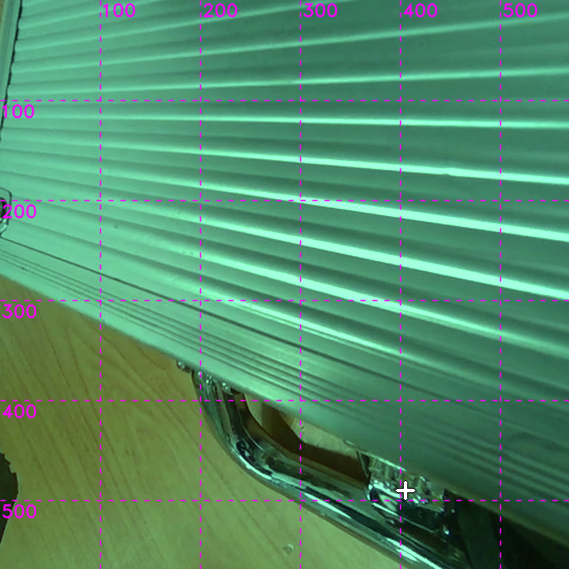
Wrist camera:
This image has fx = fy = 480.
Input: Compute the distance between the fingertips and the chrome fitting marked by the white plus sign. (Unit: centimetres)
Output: 3.9
